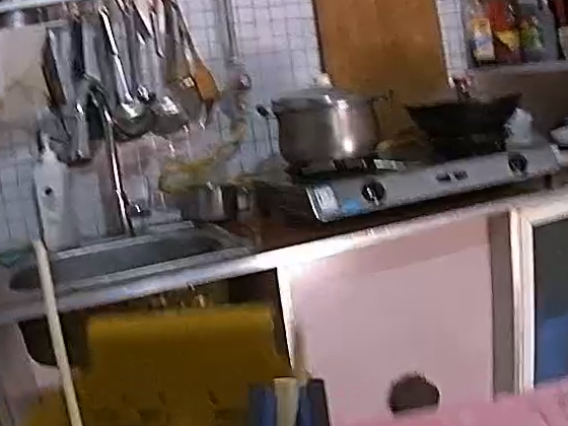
I'm curious, is the pot located at (x=328, y=125) wider than 10 cm? Write 1 for yes and 0 for no. Answer: 1
where is the pot located at (x=328, y=125) relative to the gas stove located at (x=389, y=185) in camera left/right, up/down, forward/back terms? Answer: Left: 13.1 cm, up: 13.9 cm and forward: 5.0 cm
